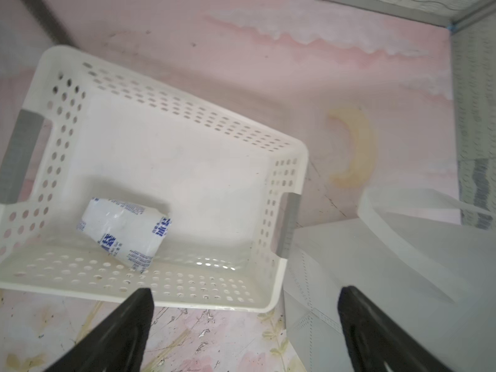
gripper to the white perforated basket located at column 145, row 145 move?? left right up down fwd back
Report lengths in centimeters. left: 13.5 cm, up: 0.1 cm and forward: 21.0 cm
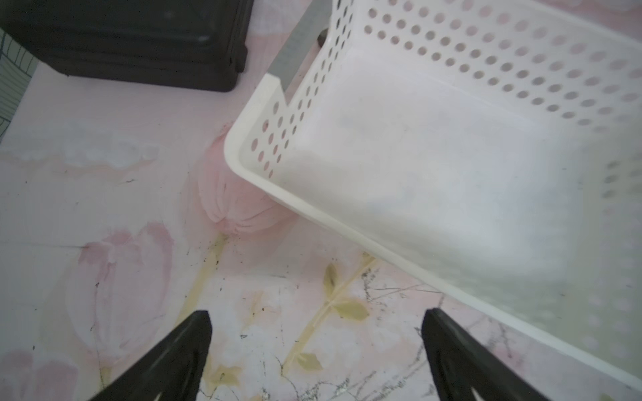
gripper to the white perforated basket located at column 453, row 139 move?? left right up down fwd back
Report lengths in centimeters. right: 13.8 cm, up: 3.2 cm and forward: 16.4 cm
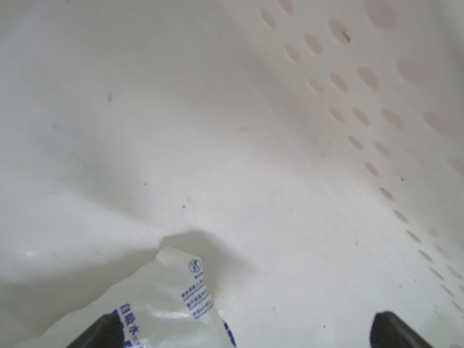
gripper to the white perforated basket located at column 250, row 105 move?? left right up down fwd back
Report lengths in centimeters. right: 0.2 cm, up: 6.0 cm and forward: 6.0 cm
